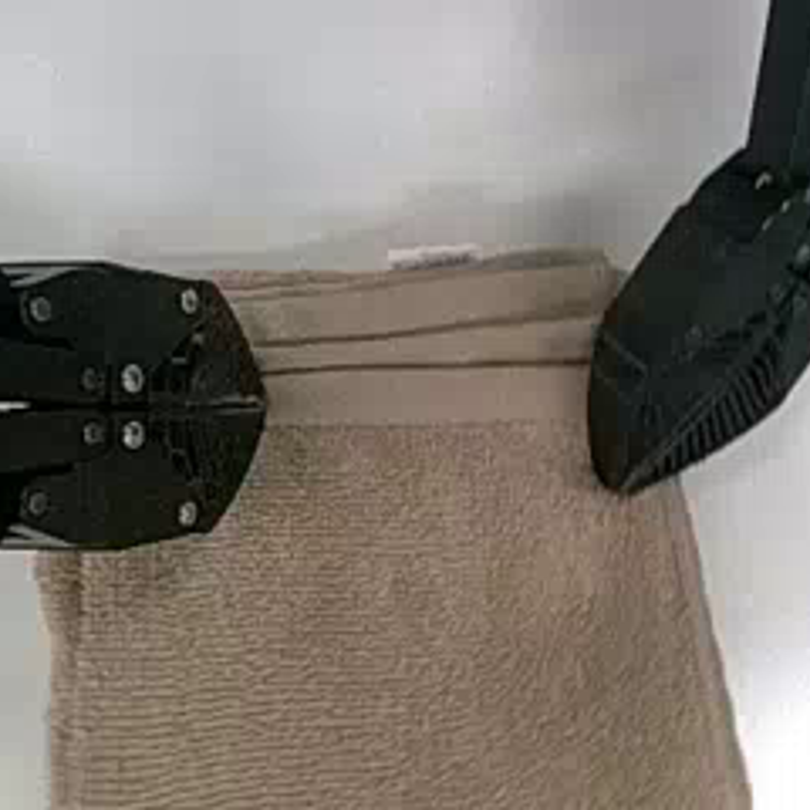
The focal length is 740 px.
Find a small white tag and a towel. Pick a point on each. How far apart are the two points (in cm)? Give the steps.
Small white tag: at (423, 258), depth ≈ 22.8 cm
Towel: at (423, 642), depth ≈ 20.9 cm
Offset across the image ≈ 11.4 cm
Depth offset = 22.8 - 20.9 = 1.9 cm
Distance = √(offset across the image² + depth offset²) = √(11.4² + 1.9²) = 11.6 cm
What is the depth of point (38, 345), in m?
0.13
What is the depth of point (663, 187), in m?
0.25
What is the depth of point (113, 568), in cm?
19.2
